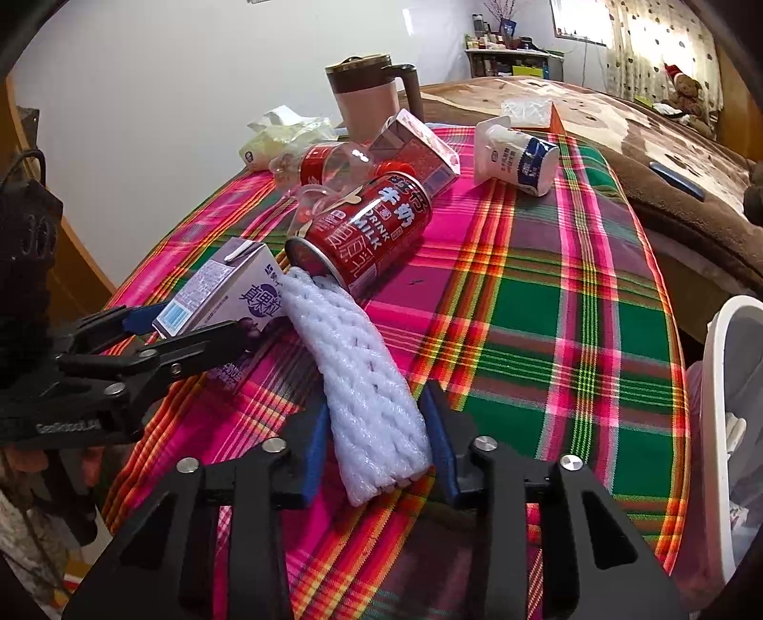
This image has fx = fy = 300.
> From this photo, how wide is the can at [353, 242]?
0.046 m
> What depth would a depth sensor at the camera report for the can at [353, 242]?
0.141 m
